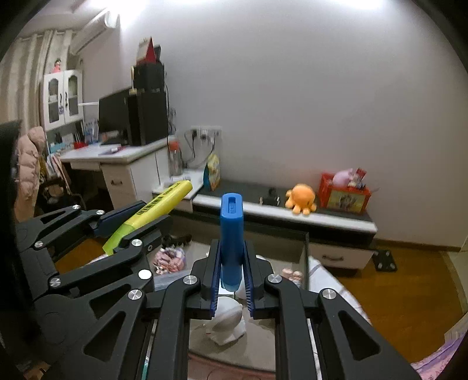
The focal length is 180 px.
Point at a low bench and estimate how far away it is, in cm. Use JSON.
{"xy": [281, 216], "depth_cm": 94.3}
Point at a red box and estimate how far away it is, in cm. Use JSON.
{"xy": [342, 196], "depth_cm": 93.4}
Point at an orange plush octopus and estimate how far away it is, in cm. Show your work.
Pixel: (301, 197)
Edge pixels: (299, 214), (302, 183)
Size in pixels = √((302 - 299)² + (214 - 183)²) = 31 px
Real size ≈ 17.6 cm
Depth = focal length × real size / size in pixels = 180 × 17.6 / 31 = 102.2 cm
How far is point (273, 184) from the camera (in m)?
1.255
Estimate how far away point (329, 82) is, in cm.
81.0
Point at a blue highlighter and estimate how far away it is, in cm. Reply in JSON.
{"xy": [231, 228], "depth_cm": 8.7}
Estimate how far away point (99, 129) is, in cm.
125.4
